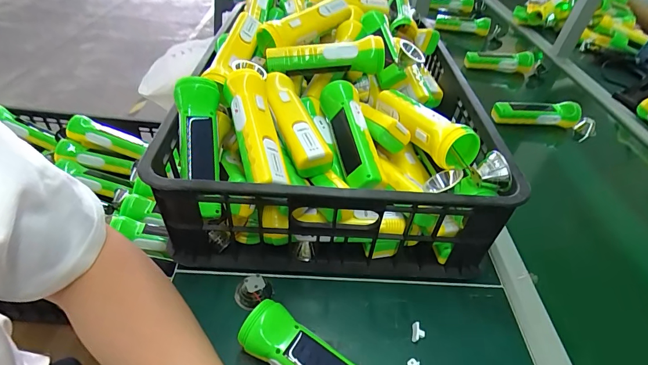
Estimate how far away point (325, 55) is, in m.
0.48
